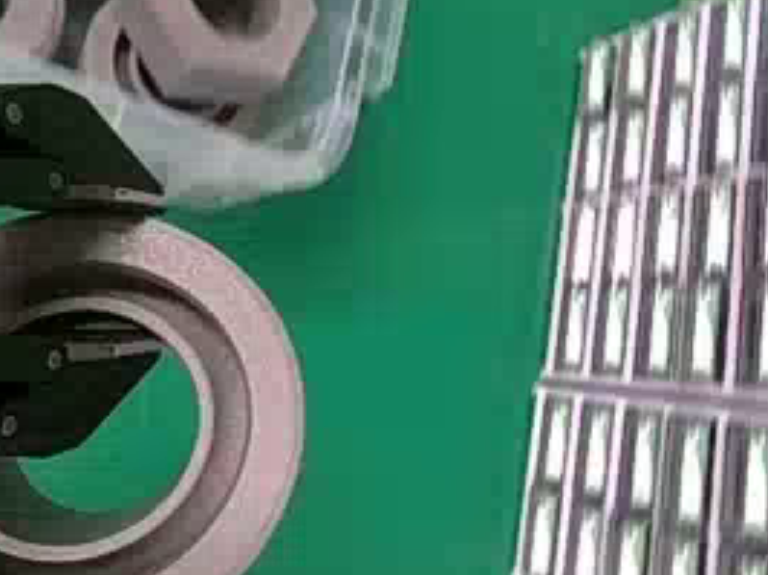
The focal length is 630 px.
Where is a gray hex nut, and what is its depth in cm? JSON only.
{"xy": [217, 7], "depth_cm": 36.1}
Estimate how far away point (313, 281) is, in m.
0.451
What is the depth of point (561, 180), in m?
0.605
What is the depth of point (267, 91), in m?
0.341
